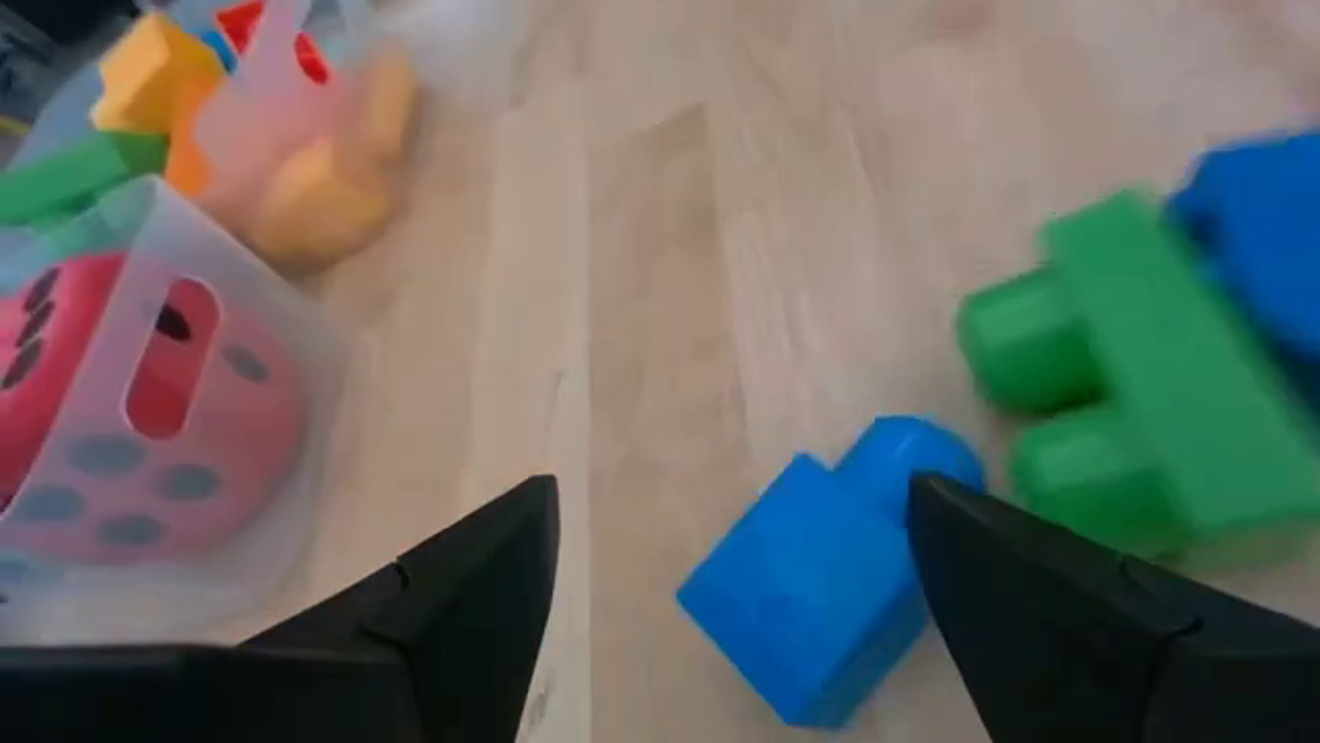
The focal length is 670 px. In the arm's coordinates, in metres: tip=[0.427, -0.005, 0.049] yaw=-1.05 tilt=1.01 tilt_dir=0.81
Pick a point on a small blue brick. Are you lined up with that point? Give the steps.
Small blue brick: pixel (811, 589)
Going straight down, the gripper lands at: (772, 545)
Gap right in the image ~ 0.006 m
Gap up in the image ~ -0.009 m
Image right, in the arm's axes = (cos(yaw), sin(yaw)) = (cos(-1.05), sin(-1.05)) = (0.498, -0.867)
Image up, in the arm's axes = (-sin(yaw), cos(yaw)) = (0.867, 0.498)
Move = gap right * image right + gap up * image up = 0.006 * (0.498, -0.867) + (-0.009) * (0.867, 0.498) = (-0.005, -0.010) m
Target = tip + move = (0.427, -0.005) + (-0.005, -0.010) = (0.422, -0.015) m
Length of the move = sqrt((-0.005)**2 + (-0.010)**2) = 0.011 m
Lined up (within 0.02 m)? 0.011 < 0.02, so yes
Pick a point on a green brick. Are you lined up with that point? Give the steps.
Green brick: pixel (1133, 397)
Going straight down, the gripper lands at: (772, 545)
Gap right in the image ~ 0.065 m
Gap up in the image ~ 0.015 m
Image right, in the arm's axes = (cos(yaw), sin(yaw)) = (cos(-1.05), sin(-1.05)) = (0.498, -0.867)
Image up, in the arm's axes = (-sin(yaw), cos(yaw)) = (0.867, 0.498)
Move = gap right * image right + gap up * image up = 0.065 * (0.498, -0.867) + 0.015 * (0.867, 0.498) = (0.045, -0.049) m
Target = tip + move = (0.427, -0.005) + (0.045, -0.049) = (0.472, -0.054) m
Length of the move = sqrt(0.045**2 + (-0.049)**2) = 0.067 m
Lined up (within 0.02 m)? 0.067 >= 0.02, so no
